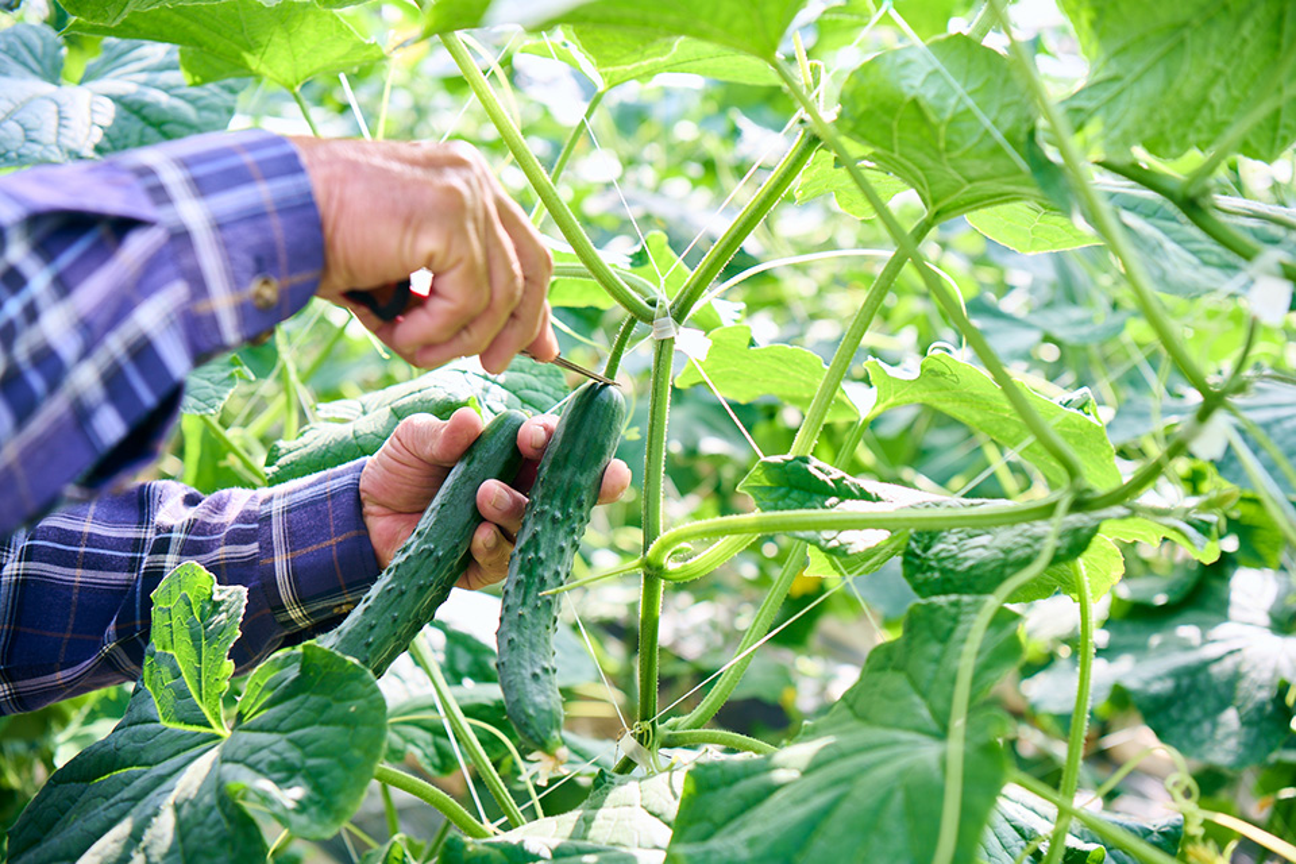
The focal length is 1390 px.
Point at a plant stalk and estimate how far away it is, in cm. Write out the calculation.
Position in the image: (937, 288)
Endpoints: (775, 65), (1079, 478)
Size in the image = √((1079 − 775)² + (478 − 65)²) = 513 px
Real size ≈ 24.0 cm
Depth = focal length × real size / size in the image = 1390 × 24.0 / 513 = 65.0 cm
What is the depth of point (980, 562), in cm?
67.4
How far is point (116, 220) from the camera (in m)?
0.612
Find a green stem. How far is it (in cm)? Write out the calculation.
Position in the image: (843, 524)
Endpoints: (648, 548), (1114, 516)
Size in the image = √((1114 − 648)² + (548 − 516)²) = 467 px
Real size ≈ 22.6 cm
Depth = focal length × real size / size in the image = 1390 × 22.6 / 467 = 67.3 cm
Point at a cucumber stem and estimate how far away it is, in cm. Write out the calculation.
Position in the image: (543, 181)
Endpoints: (443, 35), (640, 319)
Size in the image = √((640 − 443)² + (319 − 35)²) = 346 px
Real size ≈ 19.0 cm
Depth = focal length × real size / size in the image = 1390 × 19.0 / 346 = 76.3 cm
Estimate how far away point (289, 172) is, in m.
0.654
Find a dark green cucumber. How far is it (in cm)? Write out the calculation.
Position in the image: (551, 559)
Endpoints: (519, 732), (591, 381)
Size in the image = √((591 − 519)² + (732 − 381)²) = 358 px
Real size ≈ 19.6 cm
Depth = focal length × real size / size in the image = 1390 × 19.6 / 358 = 76.1 cm
